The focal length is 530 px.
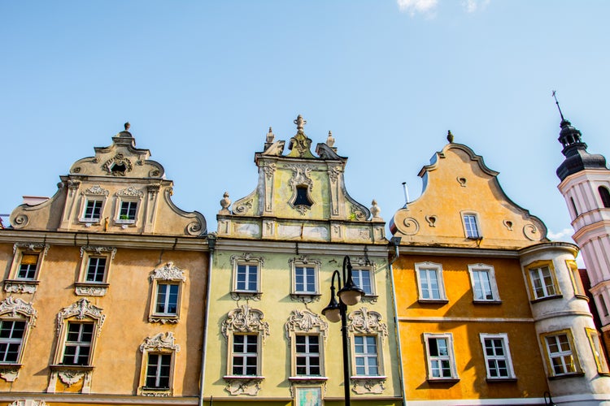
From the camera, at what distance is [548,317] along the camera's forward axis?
21969mm

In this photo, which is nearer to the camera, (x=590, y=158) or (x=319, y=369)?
(x=319, y=369)

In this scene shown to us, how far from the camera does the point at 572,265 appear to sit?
23109 millimetres

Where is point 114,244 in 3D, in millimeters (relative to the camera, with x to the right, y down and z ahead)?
(-7658, 1682, 21109)

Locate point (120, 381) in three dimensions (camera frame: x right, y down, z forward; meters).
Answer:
(-6.57, 6.37, 18.75)

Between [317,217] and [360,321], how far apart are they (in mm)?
4992

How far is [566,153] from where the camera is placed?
41.2 m

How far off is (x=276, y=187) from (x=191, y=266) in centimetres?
530

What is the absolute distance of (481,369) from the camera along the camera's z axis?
21000 millimetres

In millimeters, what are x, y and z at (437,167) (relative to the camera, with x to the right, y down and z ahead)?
(6512, -1743, 25906)

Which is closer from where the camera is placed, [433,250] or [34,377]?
[34,377]

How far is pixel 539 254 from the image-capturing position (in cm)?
2319

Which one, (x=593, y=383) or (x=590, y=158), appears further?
(x=590, y=158)

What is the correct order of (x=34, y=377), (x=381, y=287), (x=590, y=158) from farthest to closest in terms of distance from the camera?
1. (x=590, y=158)
2. (x=381, y=287)
3. (x=34, y=377)

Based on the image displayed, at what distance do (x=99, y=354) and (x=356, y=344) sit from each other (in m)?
9.63

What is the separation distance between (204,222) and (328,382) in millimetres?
8303

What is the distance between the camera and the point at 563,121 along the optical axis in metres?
42.2

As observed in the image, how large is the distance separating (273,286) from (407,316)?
18.5ft

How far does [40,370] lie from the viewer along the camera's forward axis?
18.5 metres

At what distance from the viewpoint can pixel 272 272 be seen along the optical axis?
21.5 m

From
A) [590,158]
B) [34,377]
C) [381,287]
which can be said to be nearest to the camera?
[34,377]

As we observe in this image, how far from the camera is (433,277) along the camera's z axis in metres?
22.8

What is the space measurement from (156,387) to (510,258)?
15.9 meters
